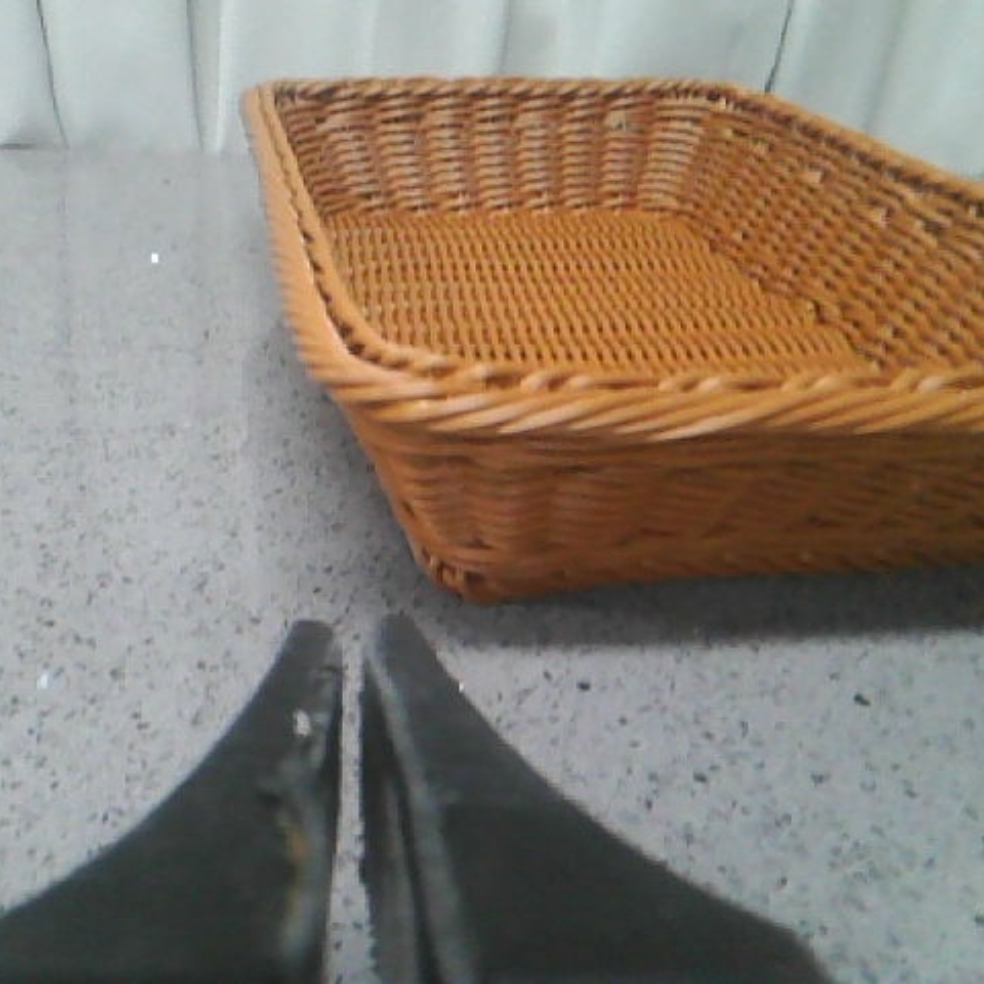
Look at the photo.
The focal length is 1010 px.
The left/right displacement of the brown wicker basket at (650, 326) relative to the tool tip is 11.3 cm right.
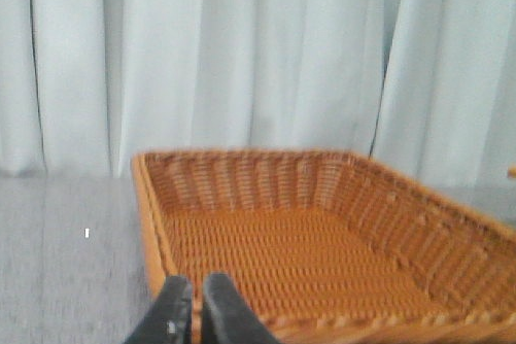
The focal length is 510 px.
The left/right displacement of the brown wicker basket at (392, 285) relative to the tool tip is 14.7 cm right.
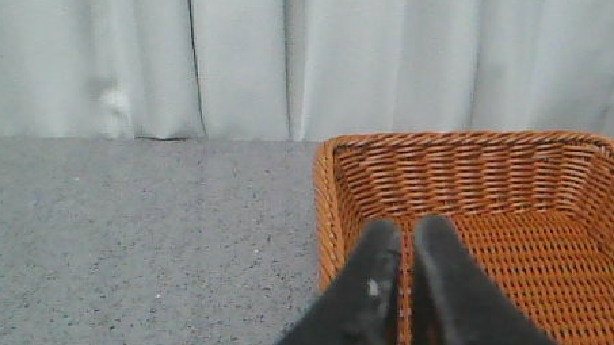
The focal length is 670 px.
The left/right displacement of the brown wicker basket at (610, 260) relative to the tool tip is 14.9 cm right.
